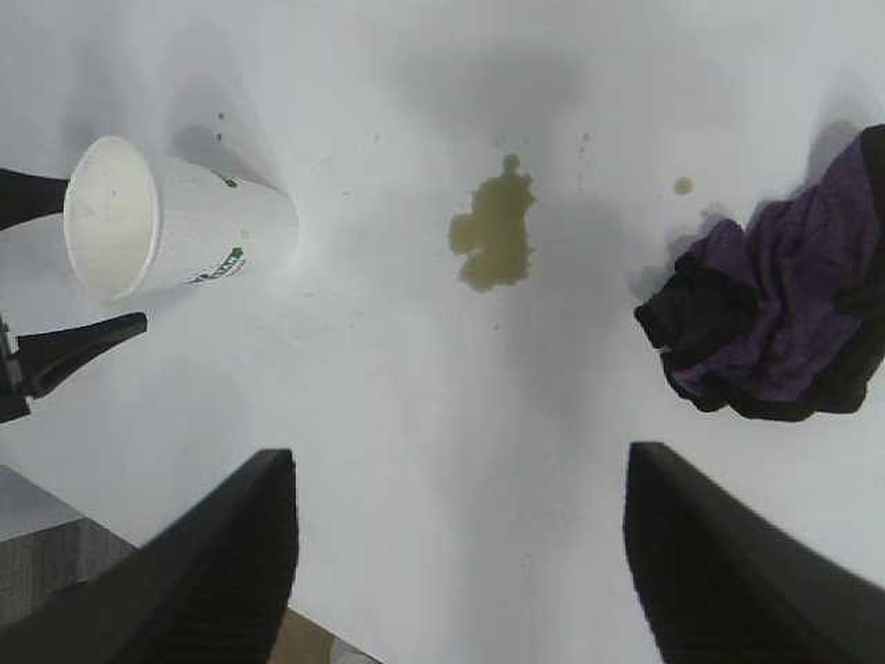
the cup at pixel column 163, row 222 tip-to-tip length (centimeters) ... 13.1
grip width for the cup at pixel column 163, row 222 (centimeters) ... 6.9
